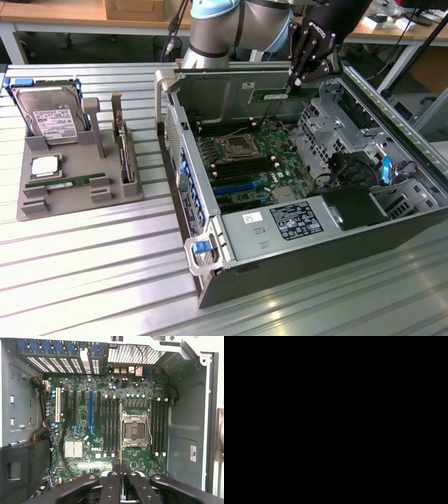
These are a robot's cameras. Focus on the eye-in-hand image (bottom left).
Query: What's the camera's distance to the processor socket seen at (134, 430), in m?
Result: ~0.366 metres
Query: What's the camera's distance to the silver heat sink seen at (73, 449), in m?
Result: ~0.354 metres
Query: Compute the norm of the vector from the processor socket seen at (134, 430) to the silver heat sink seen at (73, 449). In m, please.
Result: ~0.165 metres
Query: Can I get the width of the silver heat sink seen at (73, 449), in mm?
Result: ~44 millimetres
